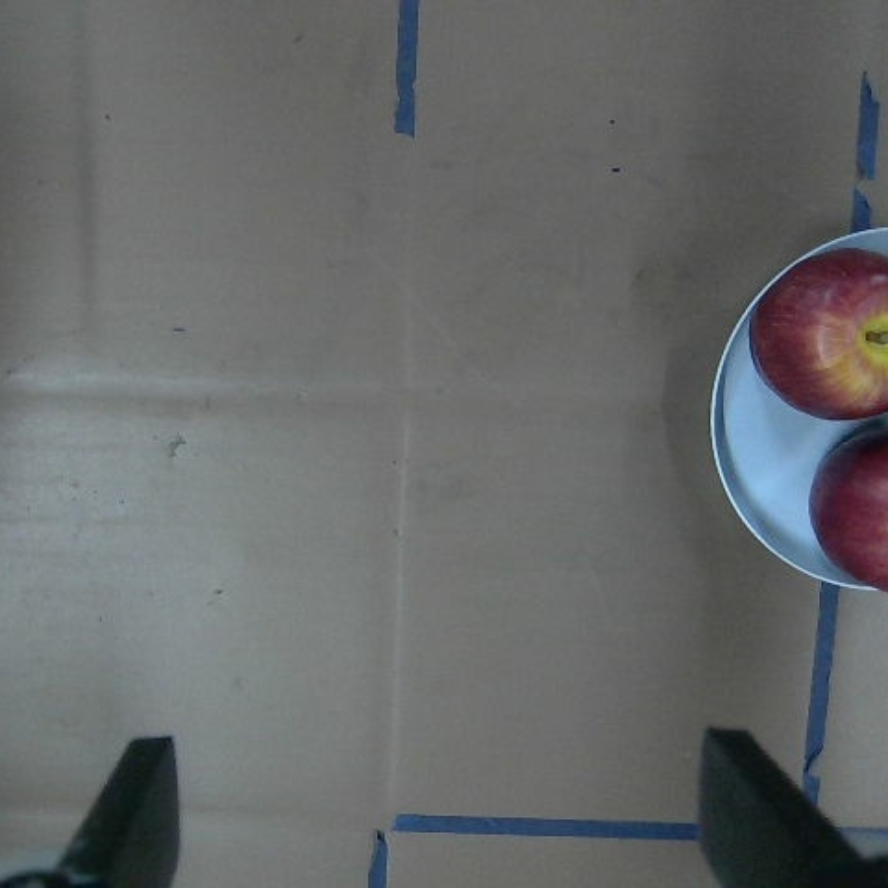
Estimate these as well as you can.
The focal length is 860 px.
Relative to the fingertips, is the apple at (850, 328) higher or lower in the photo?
Higher.
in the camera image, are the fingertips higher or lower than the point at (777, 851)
Higher.
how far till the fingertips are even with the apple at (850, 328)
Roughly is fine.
About 22 centimetres.
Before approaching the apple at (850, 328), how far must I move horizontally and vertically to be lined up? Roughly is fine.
20 centimetres right, 9 centimetres up.
